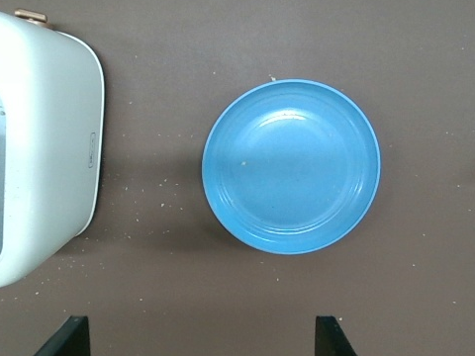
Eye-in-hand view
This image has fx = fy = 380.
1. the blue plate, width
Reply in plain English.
My estimate is 19.7 centimeters.
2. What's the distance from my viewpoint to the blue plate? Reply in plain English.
Close to 44.2 centimeters.
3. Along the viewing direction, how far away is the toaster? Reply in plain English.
It's 27.5 centimeters away.
